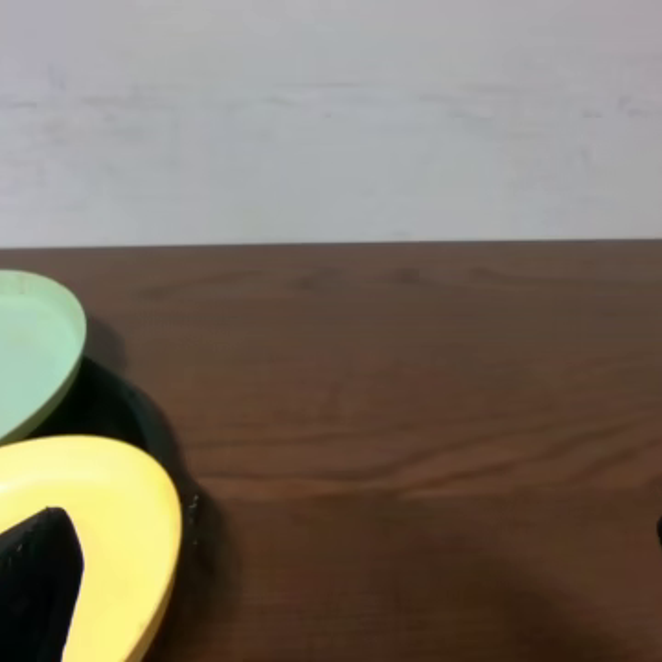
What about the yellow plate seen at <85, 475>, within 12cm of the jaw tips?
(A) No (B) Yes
A
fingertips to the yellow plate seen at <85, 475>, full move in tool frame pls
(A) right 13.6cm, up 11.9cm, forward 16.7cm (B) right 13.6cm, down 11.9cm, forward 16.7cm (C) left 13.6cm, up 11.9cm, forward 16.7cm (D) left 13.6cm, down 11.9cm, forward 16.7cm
D
